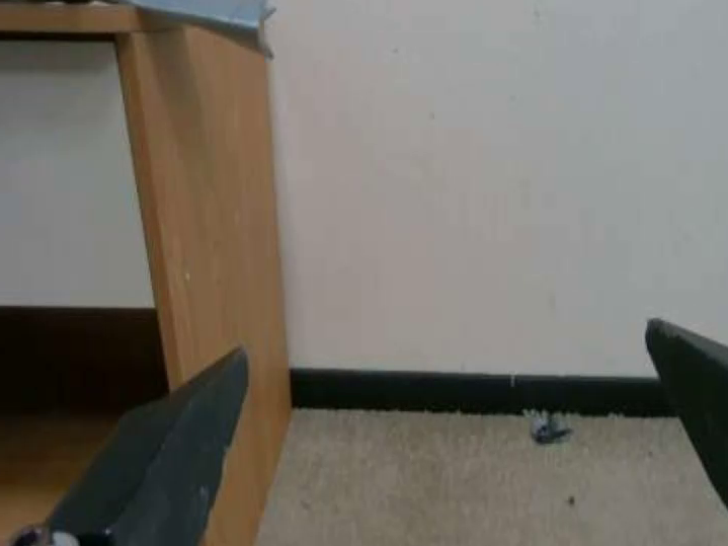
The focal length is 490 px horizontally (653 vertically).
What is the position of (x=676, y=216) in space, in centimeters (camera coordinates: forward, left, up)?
(68.7, -46.5, 6.4)

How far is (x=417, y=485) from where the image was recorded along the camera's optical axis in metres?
0.661

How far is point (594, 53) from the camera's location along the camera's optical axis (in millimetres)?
630

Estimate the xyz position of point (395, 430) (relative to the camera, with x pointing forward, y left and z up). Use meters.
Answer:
(0.752, -0.051, -0.182)

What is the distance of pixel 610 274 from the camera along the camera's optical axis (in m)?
0.724

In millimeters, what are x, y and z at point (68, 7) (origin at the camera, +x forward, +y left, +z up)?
(348, 193, 131)

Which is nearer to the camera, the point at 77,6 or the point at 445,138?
the point at 77,6

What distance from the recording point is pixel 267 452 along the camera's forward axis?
66.4cm

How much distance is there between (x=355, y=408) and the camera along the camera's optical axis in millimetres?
798

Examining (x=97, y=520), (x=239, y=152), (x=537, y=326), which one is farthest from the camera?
(x=537, y=326)

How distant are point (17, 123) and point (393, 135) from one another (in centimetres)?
42.8

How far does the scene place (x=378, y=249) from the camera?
2.442 feet

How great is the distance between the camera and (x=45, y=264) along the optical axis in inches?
16.51

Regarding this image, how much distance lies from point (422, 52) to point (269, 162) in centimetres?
23.3

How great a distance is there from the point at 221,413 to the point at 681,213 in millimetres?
767

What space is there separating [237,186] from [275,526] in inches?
12.41

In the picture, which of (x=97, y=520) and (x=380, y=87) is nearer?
(x=97, y=520)

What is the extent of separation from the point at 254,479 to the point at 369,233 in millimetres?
302

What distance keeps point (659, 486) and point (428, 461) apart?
327 millimetres

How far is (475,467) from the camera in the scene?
26.91 inches

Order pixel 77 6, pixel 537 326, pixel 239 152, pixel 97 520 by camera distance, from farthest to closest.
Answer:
pixel 537 326, pixel 239 152, pixel 77 6, pixel 97 520

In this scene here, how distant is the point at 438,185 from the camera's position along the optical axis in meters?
0.706
